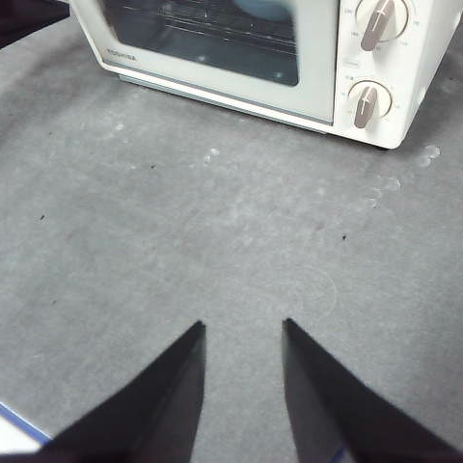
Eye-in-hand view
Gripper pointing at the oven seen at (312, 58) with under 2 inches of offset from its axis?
no
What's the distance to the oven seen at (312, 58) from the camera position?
about 14.5 inches
